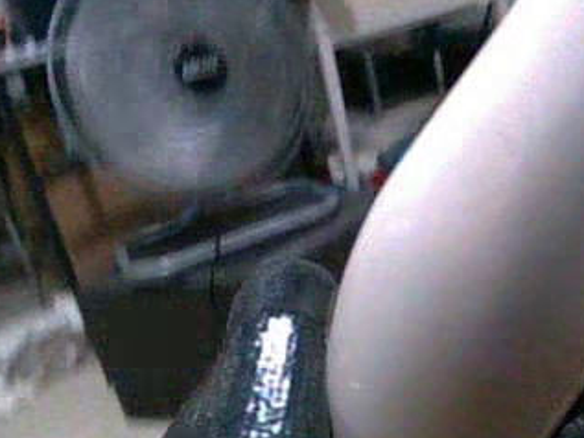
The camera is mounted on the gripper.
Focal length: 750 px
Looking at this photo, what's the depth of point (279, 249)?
Maybe 112.4 cm.
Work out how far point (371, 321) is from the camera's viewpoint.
6.1 cm from the camera.
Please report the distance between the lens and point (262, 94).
The depth is 115.7 cm.
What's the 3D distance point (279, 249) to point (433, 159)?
Roughly 106.5 cm.
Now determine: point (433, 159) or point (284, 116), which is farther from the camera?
I think point (284, 116).
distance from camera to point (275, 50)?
116.3 cm or so.
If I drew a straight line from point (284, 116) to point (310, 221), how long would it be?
My estimate is 17.0 cm.
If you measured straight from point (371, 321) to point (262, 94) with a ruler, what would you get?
They're about 111.6 cm apart.
